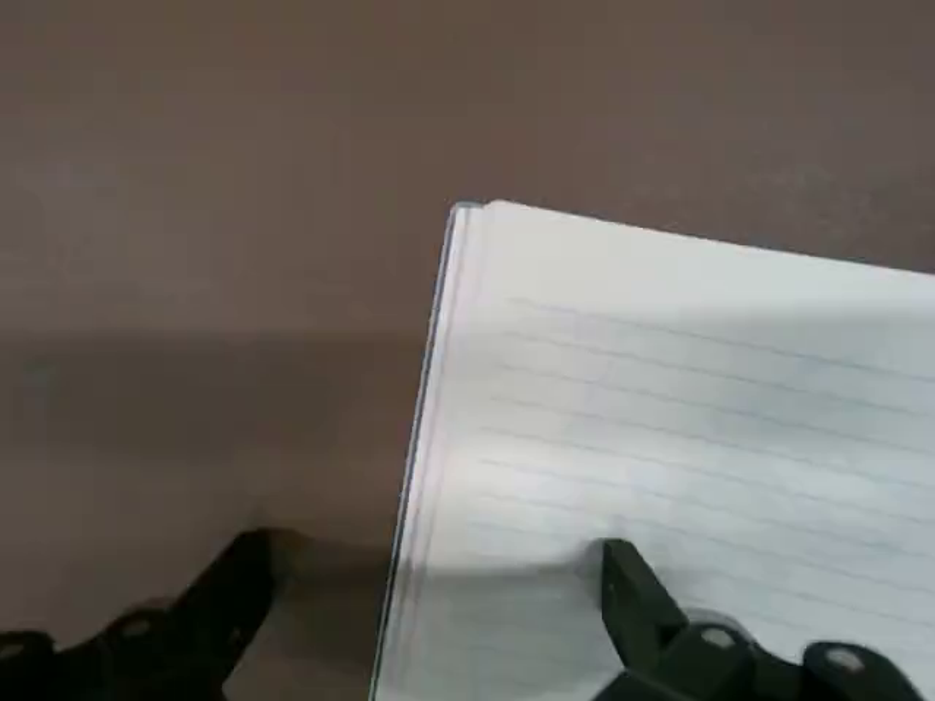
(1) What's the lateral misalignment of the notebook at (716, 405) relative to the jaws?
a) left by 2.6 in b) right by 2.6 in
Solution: b)
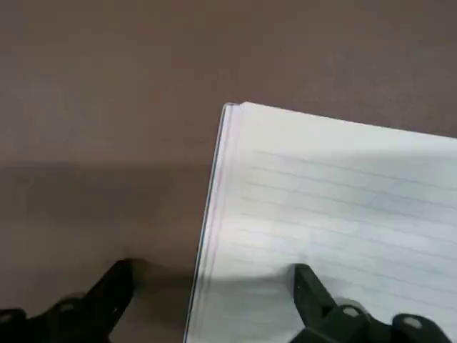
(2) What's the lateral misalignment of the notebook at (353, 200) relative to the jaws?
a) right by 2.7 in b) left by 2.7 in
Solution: a)
